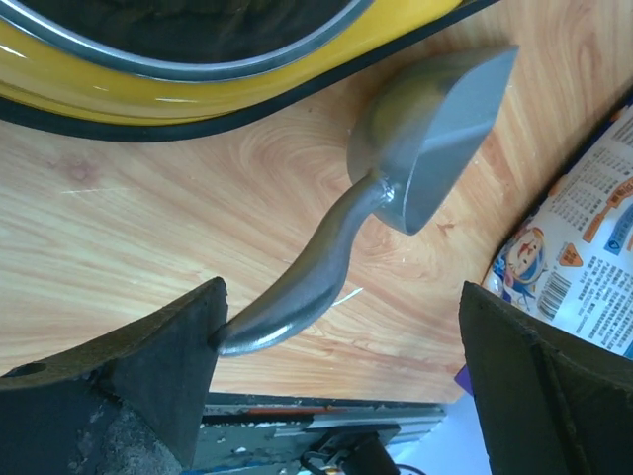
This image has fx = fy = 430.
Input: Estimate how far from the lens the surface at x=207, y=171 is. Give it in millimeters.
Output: Maybe 197 mm.
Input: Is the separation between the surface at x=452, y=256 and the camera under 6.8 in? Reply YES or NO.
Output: NO
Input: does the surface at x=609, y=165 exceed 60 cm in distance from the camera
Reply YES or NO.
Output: NO
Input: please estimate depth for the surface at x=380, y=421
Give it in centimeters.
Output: 57.2 cm from the camera.
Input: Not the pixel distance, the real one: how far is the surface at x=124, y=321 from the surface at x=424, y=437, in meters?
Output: My estimate is 0.761 m.
